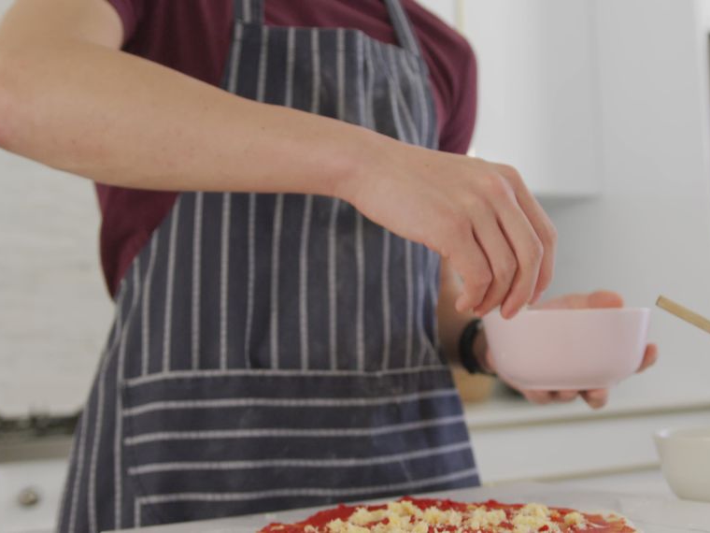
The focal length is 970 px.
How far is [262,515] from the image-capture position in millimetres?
777

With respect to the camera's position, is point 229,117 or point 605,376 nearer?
point 229,117

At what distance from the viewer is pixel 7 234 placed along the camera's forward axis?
228cm

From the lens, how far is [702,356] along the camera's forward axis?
8.37ft

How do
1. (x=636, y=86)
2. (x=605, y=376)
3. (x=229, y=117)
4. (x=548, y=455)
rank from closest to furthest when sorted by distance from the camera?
(x=229, y=117) → (x=605, y=376) → (x=548, y=455) → (x=636, y=86)

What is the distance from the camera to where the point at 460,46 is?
1.18m

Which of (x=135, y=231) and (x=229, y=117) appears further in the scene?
(x=135, y=231)

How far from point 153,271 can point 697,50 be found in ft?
6.63

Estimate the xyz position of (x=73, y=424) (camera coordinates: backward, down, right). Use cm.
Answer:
(-198, 32, -57)

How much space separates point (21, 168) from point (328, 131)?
177cm

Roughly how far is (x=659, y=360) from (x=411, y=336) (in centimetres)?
181

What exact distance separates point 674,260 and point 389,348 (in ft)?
5.98

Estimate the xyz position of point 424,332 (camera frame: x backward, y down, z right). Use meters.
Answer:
(-1.05, 0.07, 0.08)

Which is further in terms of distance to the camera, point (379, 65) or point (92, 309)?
point (92, 309)

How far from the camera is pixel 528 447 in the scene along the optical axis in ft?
7.30

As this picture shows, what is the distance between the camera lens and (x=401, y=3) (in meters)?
1.15

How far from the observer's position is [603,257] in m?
2.83

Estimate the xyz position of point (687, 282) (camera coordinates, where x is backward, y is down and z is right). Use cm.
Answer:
(-257, 4, 88)

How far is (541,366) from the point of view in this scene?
832 mm

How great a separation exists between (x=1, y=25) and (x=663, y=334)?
222cm

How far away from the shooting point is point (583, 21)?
281cm

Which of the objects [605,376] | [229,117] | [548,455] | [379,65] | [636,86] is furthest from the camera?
[636,86]

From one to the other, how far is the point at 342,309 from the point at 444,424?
169 millimetres
